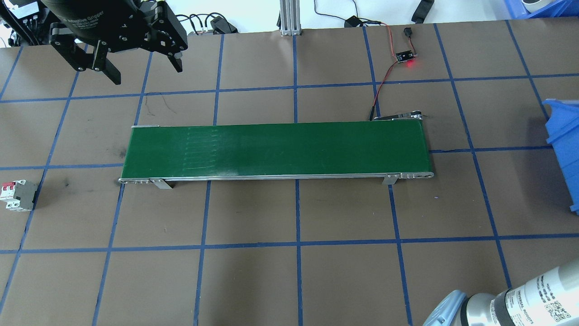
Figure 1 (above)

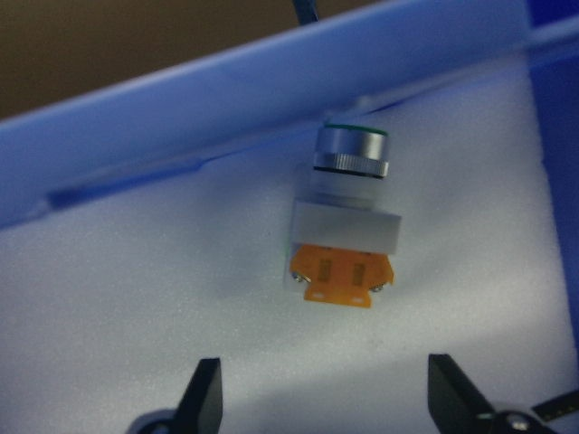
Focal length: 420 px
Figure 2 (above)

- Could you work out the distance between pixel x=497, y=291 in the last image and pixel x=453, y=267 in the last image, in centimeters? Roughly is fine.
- 3 cm
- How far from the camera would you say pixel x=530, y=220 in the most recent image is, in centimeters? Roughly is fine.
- 20 cm
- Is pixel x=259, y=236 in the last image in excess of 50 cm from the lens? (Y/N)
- N
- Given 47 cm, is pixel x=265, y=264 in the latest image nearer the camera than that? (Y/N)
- Y
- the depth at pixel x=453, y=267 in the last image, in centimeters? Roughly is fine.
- 21 cm
